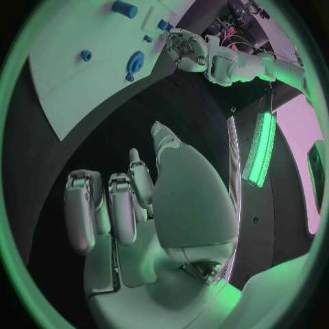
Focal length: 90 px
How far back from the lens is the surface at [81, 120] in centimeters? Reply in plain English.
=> The depth is 17.5 centimetres.
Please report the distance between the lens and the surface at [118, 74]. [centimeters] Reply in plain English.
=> Depth: 18.5 centimetres.
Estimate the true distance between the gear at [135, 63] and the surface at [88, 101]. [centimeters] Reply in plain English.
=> Estimated: 14.8 centimetres.
